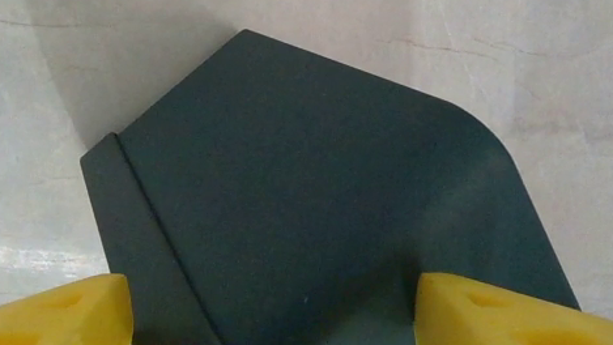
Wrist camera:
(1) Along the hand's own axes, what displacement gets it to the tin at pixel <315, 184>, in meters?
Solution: right: 0.008 m, then up: 0.015 m, then forward: 0.015 m
